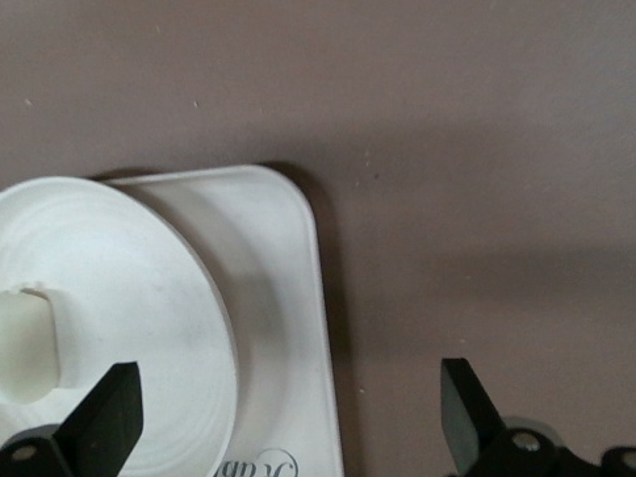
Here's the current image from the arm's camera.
the bun lateral offset (centimetres; positive means left) = 15
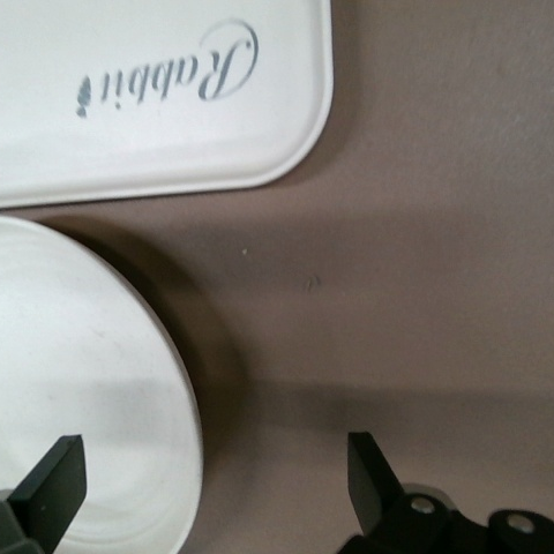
the plate seen at x=25, y=381 lateral offset (centimetres; count left as positive) = 11
